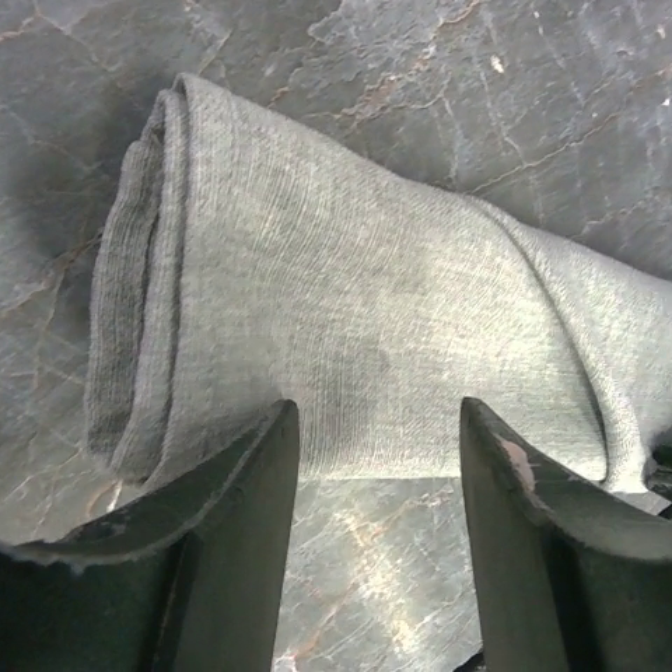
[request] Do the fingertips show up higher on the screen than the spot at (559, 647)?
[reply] Yes.
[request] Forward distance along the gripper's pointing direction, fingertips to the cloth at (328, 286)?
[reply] Looks like 2.5 centimetres.
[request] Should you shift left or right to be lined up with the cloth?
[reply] Left, no doubt.
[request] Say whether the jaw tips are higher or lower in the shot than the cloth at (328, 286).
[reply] The jaw tips are lower in the shot.
